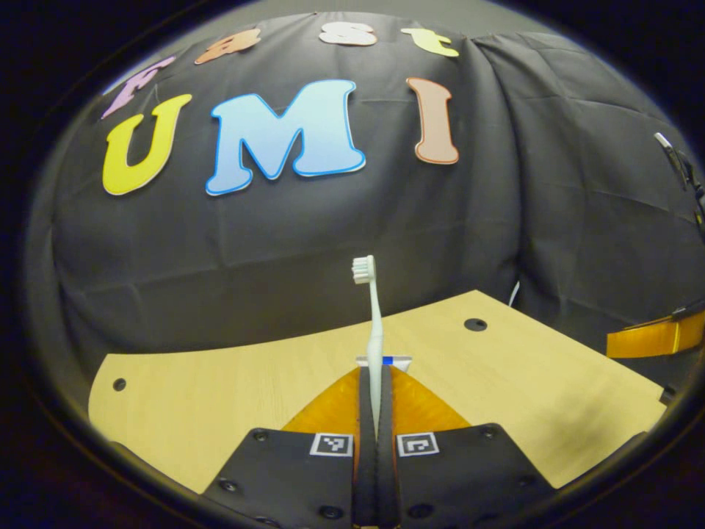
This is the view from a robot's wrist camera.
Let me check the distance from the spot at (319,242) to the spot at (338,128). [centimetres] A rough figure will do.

36 centimetres

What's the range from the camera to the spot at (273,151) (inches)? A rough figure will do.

20 inches

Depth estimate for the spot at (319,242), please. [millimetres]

596 millimetres

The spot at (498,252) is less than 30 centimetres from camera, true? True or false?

false

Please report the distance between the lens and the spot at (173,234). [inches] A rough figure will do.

19 inches

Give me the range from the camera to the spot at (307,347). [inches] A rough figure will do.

21 inches

